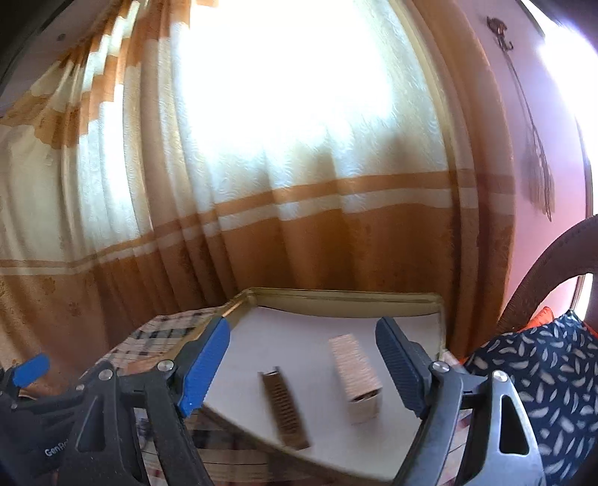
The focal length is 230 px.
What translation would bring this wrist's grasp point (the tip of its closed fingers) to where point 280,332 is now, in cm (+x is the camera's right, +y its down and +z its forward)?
(-3.0, 6.6, 17.4)

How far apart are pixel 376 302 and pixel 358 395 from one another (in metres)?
0.139

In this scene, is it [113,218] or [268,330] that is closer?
[268,330]

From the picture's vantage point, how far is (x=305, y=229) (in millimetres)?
467

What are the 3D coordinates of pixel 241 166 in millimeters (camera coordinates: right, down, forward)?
(-142, -217, 502)

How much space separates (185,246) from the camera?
0.601 metres

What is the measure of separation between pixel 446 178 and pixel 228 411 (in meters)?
0.467

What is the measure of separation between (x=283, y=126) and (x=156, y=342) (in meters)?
0.483

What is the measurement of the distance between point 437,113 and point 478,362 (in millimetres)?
415

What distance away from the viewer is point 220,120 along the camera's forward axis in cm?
44.8

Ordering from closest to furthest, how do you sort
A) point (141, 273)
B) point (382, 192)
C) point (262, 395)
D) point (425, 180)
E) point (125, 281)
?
point (262, 395) < point (425, 180) < point (382, 192) < point (141, 273) < point (125, 281)

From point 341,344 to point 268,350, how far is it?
115mm

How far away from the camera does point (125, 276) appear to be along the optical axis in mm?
767

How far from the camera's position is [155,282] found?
0.676 metres

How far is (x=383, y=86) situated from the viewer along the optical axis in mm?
372

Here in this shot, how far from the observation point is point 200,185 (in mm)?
519

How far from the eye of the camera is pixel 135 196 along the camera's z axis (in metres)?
0.586

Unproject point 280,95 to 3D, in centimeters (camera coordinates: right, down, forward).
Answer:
(-4.4, -34.4, 39.7)

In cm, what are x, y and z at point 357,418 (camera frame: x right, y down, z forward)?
(4.5, 13.0, 14.9)

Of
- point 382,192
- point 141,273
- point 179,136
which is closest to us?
point 382,192

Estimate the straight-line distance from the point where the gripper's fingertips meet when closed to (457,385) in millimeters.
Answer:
90

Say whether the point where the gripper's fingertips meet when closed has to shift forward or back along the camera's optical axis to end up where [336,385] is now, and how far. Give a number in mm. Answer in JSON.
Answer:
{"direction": "forward", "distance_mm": 72}

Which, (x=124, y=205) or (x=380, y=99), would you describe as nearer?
(x=380, y=99)

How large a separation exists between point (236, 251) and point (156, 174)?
334 millimetres

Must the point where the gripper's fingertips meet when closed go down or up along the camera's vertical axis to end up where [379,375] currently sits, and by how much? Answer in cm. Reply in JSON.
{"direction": "down", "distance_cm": 7.9}

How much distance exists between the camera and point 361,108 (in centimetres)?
37.6

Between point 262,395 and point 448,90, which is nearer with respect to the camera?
point 262,395
